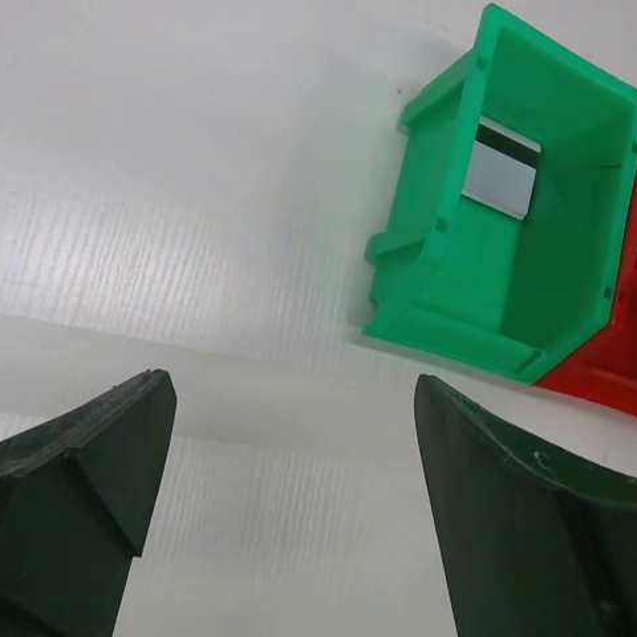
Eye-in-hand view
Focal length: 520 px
[request] I'm curious how wide the green plastic bin at pixel (483, 288) is. Measure in centimeters.
[reply] It's about 13.3 centimeters across.
[request] Along its longest axis, how long is the green plastic bin at pixel (483, 288), in centimeters?
[reply] Somewhere around 18.7 centimeters.
